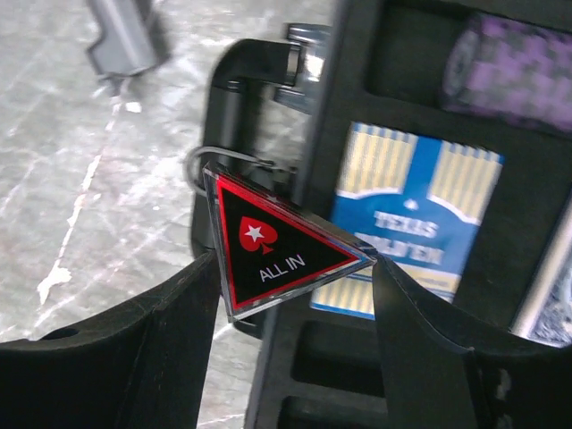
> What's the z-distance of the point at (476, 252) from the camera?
181 millimetres
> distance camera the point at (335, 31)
156 millimetres
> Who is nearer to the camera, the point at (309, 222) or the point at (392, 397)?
the point at (392, 397)
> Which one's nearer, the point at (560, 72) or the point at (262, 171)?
the point at (560, 72)
